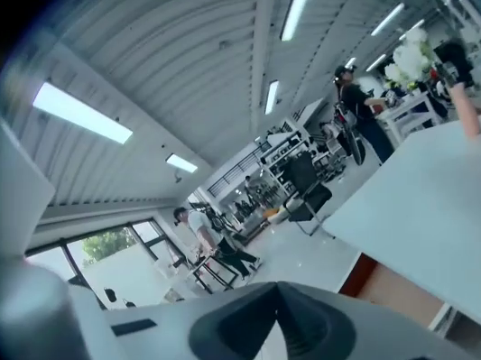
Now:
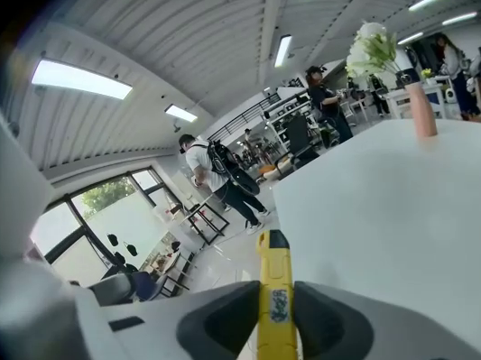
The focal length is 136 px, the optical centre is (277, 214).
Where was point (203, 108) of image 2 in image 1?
[202, 159]
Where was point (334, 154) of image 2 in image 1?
[388, 174]
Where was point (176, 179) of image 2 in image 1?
[178, 230]
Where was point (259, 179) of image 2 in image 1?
[263, 223]
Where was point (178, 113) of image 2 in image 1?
[178, 163]
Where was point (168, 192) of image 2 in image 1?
[170, 245]
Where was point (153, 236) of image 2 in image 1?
[155, 293]
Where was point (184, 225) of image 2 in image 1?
[189, 280]
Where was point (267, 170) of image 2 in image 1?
[270, 213]
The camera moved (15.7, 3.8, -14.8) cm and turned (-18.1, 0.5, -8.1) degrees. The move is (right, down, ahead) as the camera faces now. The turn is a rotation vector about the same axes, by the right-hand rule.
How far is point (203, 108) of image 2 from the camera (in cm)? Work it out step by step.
In image 1: (202, 159)
Lens distortion: too large to triangulate
Depth by eye ≈ 291.2 cm
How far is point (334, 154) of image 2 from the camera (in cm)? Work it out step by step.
In image 1: (388, 174)
Lens distortion: too large to triangulate
Depth by eye ≈ 44.7 cm
